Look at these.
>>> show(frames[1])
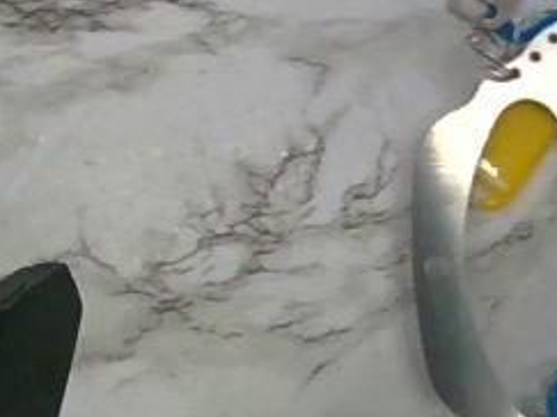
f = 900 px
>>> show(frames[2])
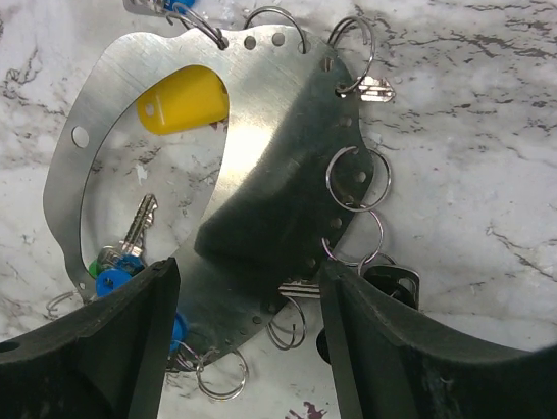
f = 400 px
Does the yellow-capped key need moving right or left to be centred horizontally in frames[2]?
right

